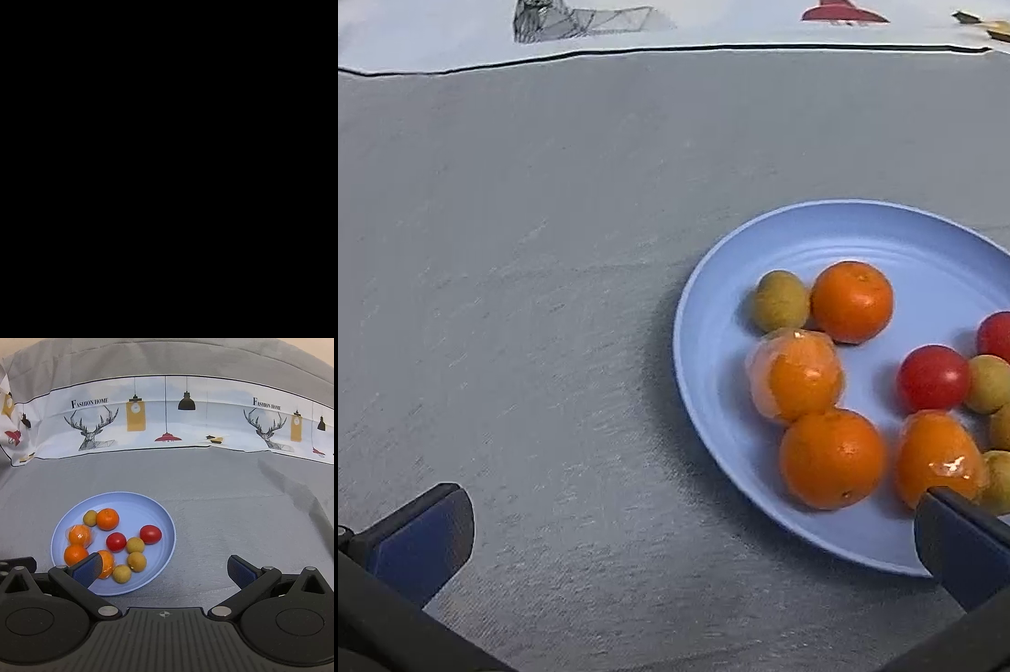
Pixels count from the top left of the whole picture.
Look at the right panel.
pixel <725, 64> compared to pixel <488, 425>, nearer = pixel <488, 425>
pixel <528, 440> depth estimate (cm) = 26.8
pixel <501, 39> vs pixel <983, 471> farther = pixel <501, 39>
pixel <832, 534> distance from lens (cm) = 24.1
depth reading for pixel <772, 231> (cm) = 32.8
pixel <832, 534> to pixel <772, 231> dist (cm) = 15.2
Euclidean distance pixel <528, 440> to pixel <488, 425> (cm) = 1.8
